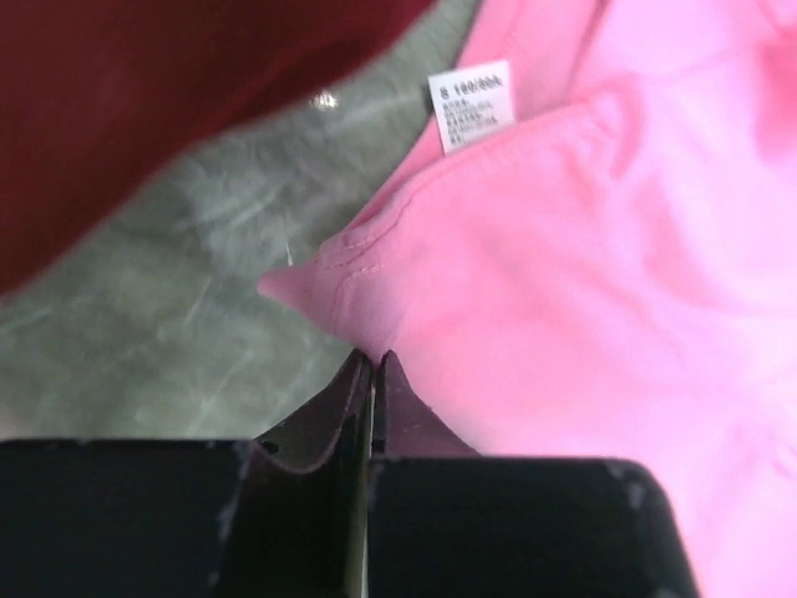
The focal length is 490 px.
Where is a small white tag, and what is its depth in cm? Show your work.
Pixel: (471, 99)
Edge pixels: (436, 115), (511, 99)
Size in pixels = √((511 − 436)² + (115 − 99)²) = 77 px
True size ≈ 2.7 cm
Distance = focal length × true size / size in pixels = 490 × 2.7 / 77 = 17.2 cm
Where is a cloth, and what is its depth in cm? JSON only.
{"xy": [577, 280], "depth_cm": 19.1}
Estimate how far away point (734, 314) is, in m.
0.213
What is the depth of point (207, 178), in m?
0.159
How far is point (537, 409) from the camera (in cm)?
20.8
